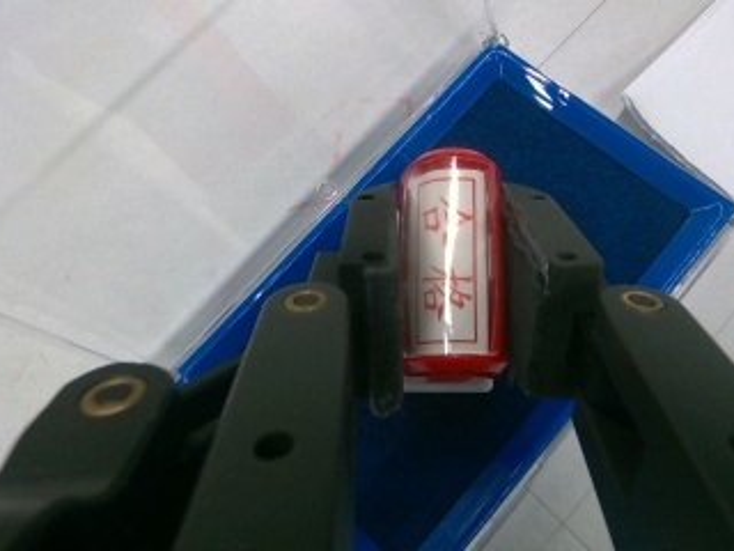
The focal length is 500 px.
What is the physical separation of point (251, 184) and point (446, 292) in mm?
89

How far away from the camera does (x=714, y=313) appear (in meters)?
0.13

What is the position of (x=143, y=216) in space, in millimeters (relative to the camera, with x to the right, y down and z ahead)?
(-71, -19, 166)

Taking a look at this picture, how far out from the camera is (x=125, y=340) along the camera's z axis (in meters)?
0.16

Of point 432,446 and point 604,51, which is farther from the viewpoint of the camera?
point 604,51

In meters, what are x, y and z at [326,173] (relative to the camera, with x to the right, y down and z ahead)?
(-0.012, -0.032, 0.160)

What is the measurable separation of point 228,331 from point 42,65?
134 mm

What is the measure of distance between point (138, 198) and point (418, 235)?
0.351 feet

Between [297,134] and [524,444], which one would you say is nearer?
[524,444]

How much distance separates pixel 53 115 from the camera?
182 mm

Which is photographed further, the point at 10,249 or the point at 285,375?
the point at 10,249

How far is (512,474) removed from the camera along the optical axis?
0.378ft

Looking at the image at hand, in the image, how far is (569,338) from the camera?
0.274 feet

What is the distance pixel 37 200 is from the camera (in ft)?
0.57

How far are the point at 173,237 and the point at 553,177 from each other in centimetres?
11.7

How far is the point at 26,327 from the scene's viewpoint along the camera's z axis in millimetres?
162

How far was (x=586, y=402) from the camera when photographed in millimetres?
82
